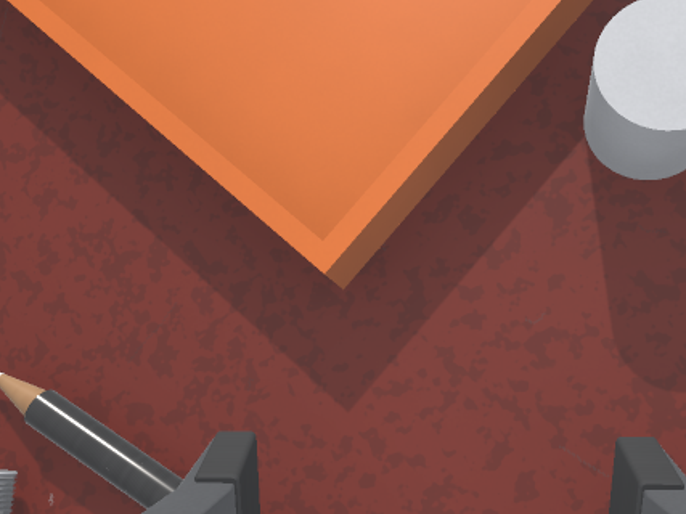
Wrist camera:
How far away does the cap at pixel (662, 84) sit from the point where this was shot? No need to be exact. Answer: 6 inches.
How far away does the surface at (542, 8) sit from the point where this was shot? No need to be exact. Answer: 7 inches.
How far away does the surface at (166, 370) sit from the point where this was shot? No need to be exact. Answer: 8 inches.
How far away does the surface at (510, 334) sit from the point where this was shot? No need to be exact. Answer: 7 inches.
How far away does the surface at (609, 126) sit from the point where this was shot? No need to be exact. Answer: 6 inches.
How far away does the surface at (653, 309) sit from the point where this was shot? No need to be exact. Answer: 7 inches.
